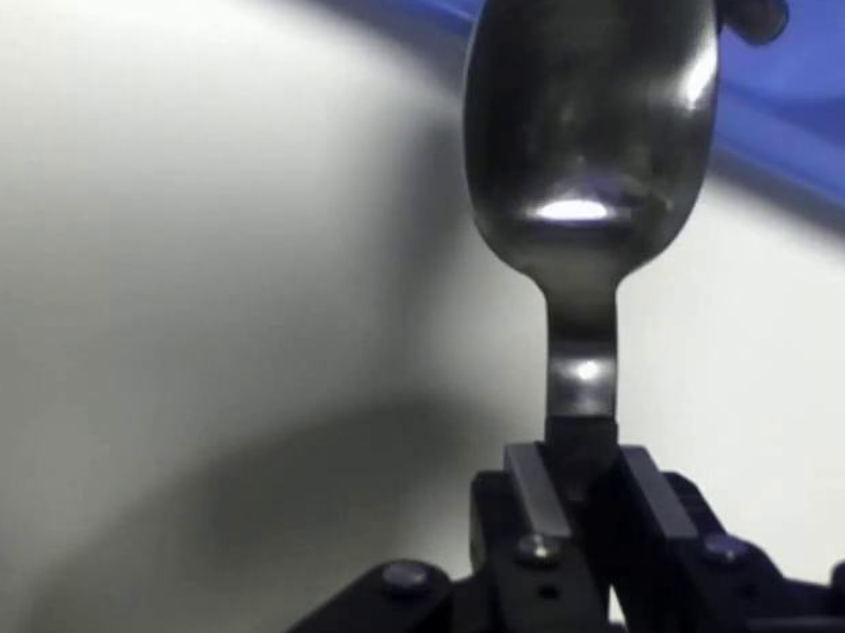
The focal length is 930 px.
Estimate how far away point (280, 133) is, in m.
0.245
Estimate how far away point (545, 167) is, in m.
0.156
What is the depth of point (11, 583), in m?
0.286
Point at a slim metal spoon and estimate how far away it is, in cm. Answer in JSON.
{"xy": [592, 52], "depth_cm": 15.2}
